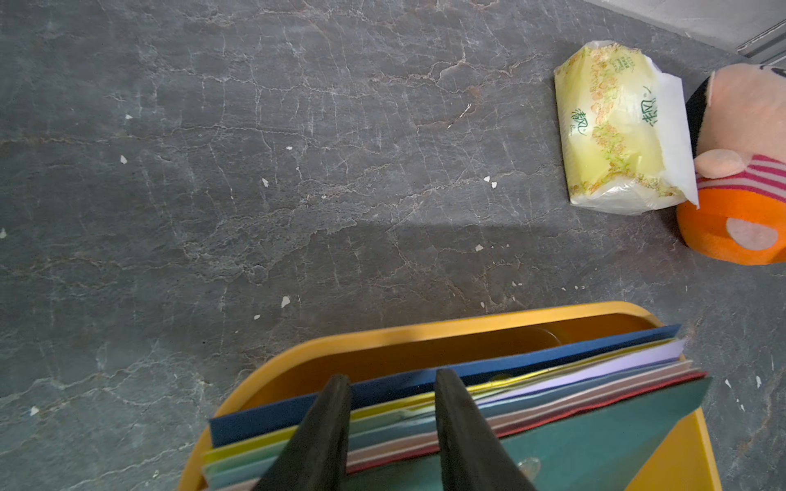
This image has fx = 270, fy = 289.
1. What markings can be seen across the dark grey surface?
It has thin, pale crack-like veins and a few small white flecks.
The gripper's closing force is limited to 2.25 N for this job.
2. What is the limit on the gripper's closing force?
The gripper's closing force is limited to 2.25 N.
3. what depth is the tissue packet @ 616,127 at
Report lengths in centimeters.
21.8 centimetres
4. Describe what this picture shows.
Two dark gripper fingers reach over a yellow container holding flat items in several colours, on a dark veined surface with a tissue packet and a soft toy nearby.
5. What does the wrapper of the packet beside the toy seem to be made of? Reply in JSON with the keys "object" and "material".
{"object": "packet wrapper", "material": "plastic"}
